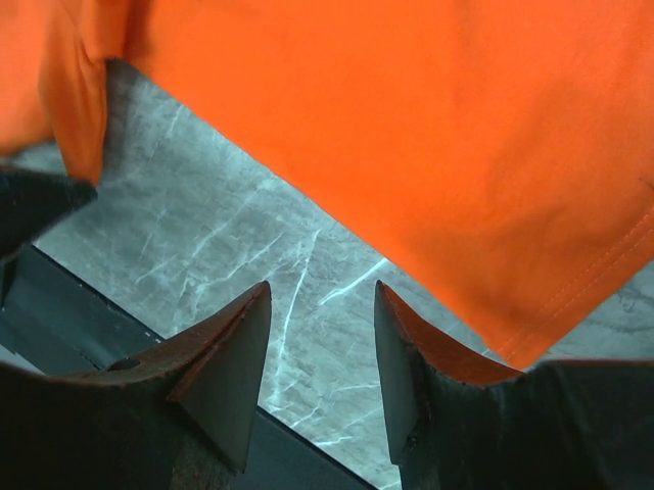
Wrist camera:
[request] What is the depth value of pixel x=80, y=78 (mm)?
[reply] 249 mm
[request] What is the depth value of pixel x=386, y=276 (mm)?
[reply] 232 mm
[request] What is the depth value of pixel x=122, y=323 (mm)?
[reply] 324 mm
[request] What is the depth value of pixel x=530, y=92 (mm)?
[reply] 181 mm
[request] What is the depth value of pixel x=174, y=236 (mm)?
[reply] 282 mm
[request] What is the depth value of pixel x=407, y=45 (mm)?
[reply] 194 mm
